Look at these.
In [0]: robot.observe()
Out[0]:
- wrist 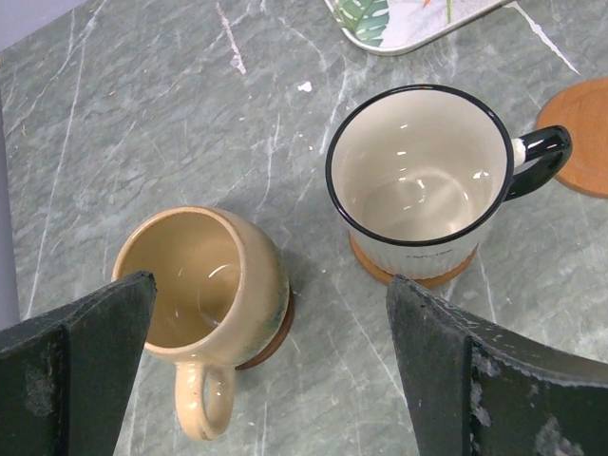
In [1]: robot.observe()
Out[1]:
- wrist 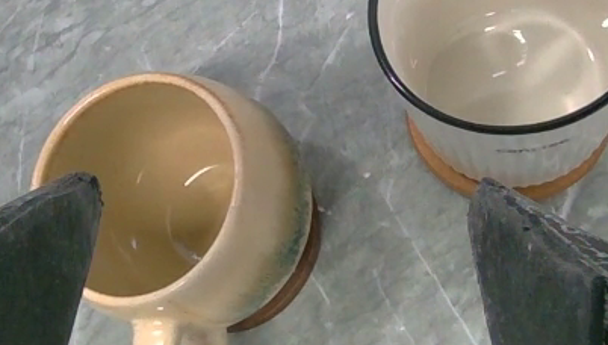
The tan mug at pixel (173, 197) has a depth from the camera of 307 mm.
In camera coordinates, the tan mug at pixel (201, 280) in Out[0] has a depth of 301 mm.
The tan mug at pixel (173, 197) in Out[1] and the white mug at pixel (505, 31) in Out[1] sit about 168 mm from each other.
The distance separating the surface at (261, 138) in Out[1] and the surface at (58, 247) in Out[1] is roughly 120 mm.
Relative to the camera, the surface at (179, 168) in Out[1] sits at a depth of 303 mm.
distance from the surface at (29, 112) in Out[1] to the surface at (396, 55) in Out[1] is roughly 243 mm
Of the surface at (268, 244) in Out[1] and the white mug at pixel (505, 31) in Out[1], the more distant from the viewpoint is the white mug at pixel (505, 31) in Out[1].
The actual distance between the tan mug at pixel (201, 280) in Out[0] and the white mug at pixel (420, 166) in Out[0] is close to 174 mm.
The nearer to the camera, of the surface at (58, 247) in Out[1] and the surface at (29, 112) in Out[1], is the surface at (58, 247) in Out[1].
